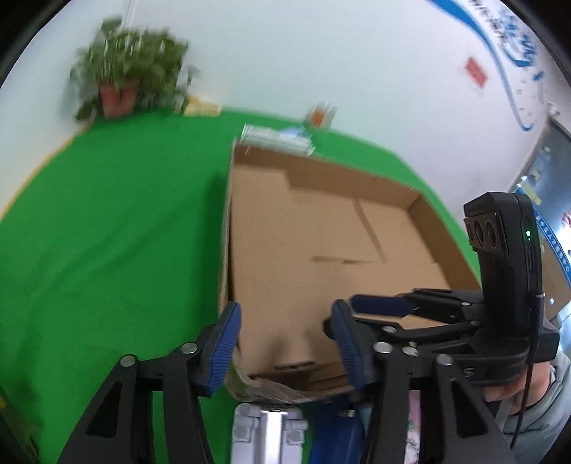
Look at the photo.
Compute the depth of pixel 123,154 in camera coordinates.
33.2 centimeters
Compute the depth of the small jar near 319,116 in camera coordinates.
81.2 centimeters
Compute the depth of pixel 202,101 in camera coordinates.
69.7 centimeters
